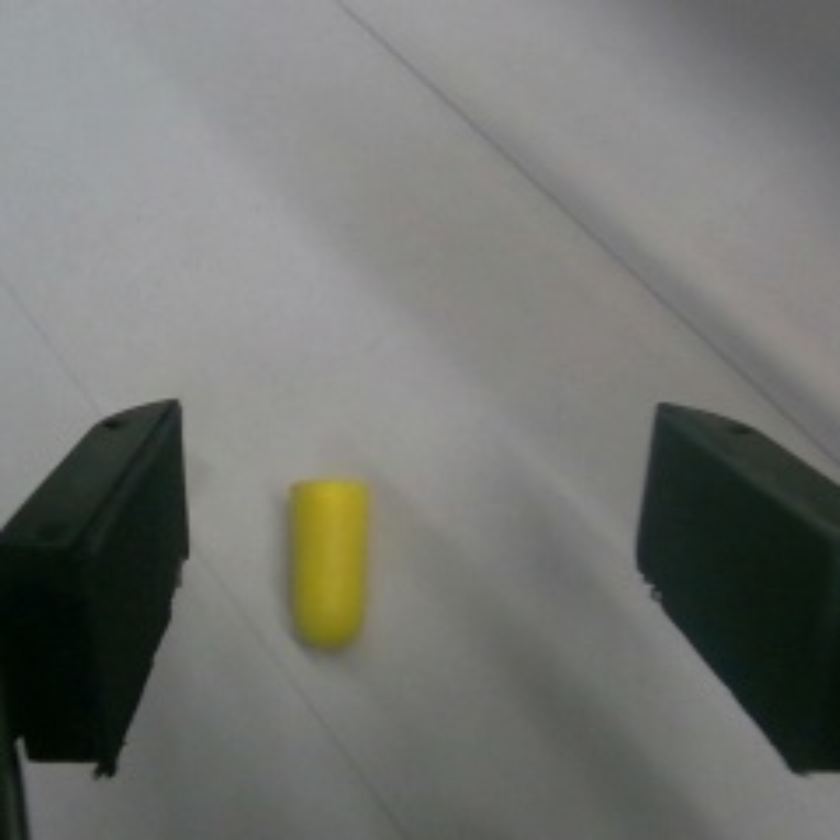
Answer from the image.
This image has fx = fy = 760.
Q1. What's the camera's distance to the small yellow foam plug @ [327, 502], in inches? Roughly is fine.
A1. Looks like 5 inches.

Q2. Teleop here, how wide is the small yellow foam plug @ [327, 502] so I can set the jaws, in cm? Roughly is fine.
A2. I'd say 1 centimeter.

